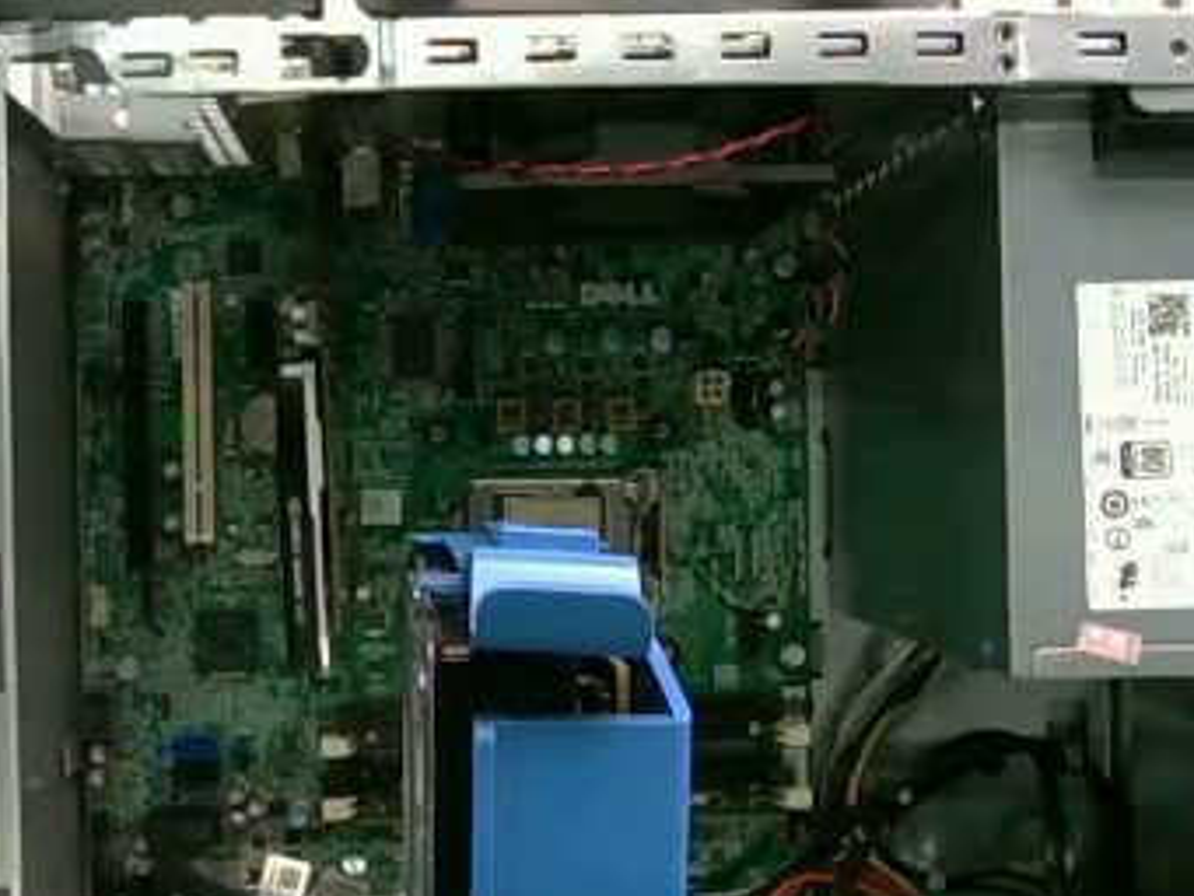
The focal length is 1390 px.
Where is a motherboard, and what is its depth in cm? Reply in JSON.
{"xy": [320, 372], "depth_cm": 39.7}
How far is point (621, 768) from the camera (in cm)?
12.1
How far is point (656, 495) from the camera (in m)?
0.461
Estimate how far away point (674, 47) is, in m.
0.309
